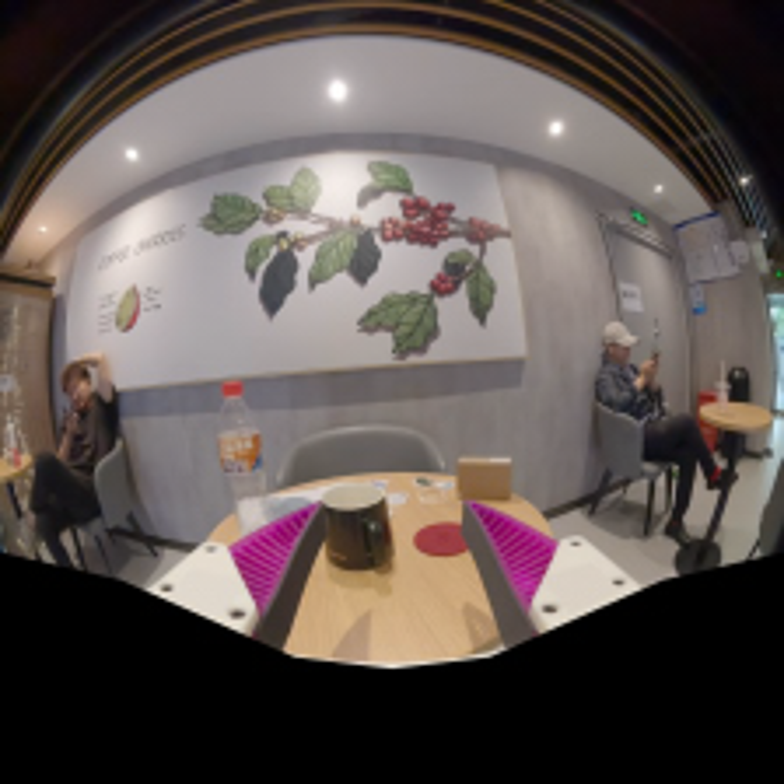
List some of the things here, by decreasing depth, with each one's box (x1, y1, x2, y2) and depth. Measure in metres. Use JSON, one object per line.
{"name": "white cap", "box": [602, 322, 637, 346], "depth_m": 1.512}
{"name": "coffee plant wall picture", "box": [80, 154, 525, 382], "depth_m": 1.346}
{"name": "gray chair", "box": [588, 402, 672, 536], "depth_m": 1.325}
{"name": "gray chair", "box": [276, 424, 444, 490], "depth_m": 1.300}
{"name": "brown cardboard box", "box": [458, 455, 511, 500], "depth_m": 0.532}
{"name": "red round coaster", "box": [413, 522, 469, 556], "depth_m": 0.403}
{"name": "plastic bottle", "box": [217, 382, 266, 536], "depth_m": 0.363}
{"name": "black mug", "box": [322, 483, 392, 570], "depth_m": 0.342}
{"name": "round wooden table", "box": [210, 472, 550, 665], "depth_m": 0.265}

